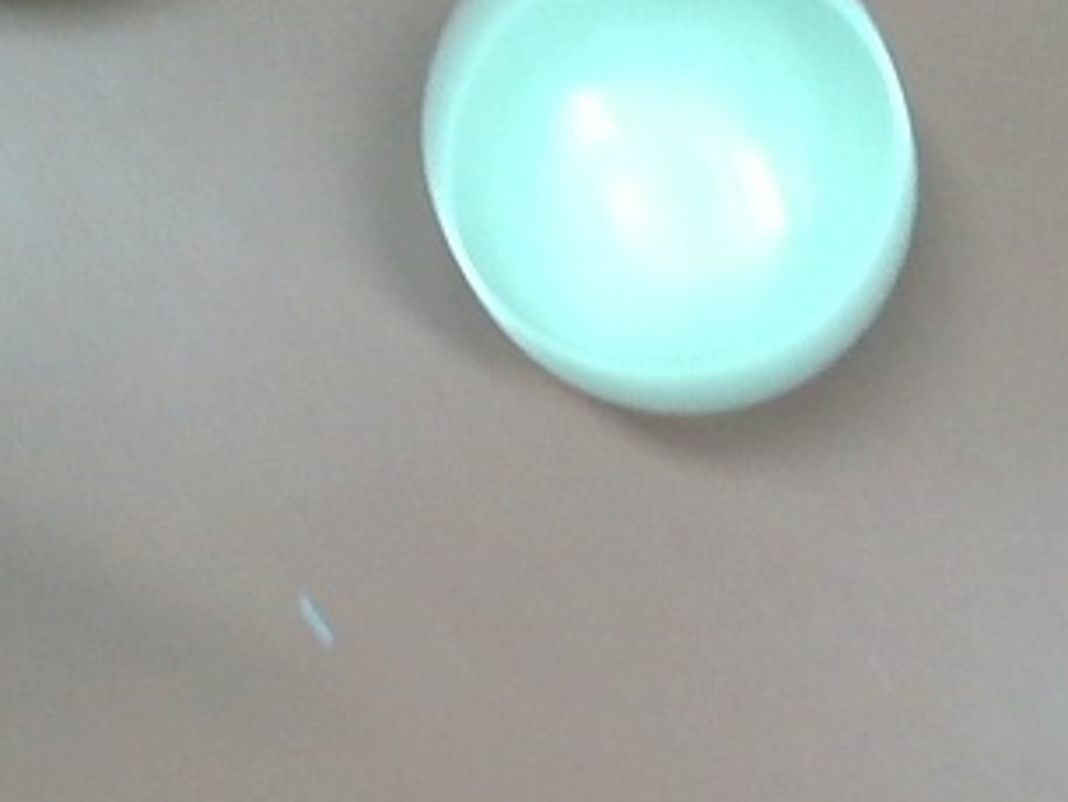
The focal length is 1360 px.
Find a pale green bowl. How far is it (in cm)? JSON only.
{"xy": [670, 152], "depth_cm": 42.4}
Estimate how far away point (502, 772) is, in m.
0.438
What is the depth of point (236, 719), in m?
0.435
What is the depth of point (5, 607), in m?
0.432
